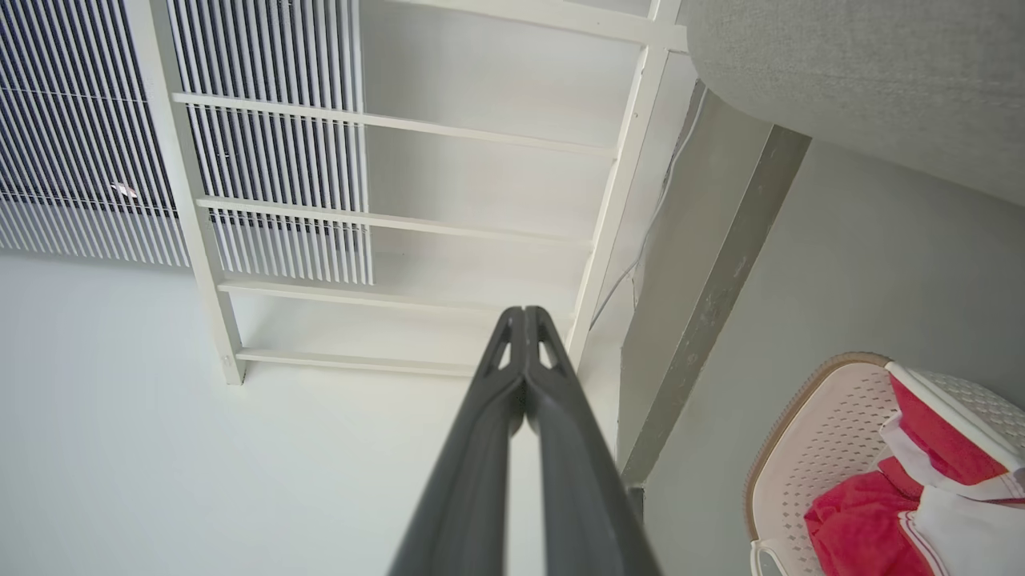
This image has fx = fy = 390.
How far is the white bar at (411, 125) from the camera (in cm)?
69.9
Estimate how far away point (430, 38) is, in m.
0.833
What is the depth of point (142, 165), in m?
0.876
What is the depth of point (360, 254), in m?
0.903
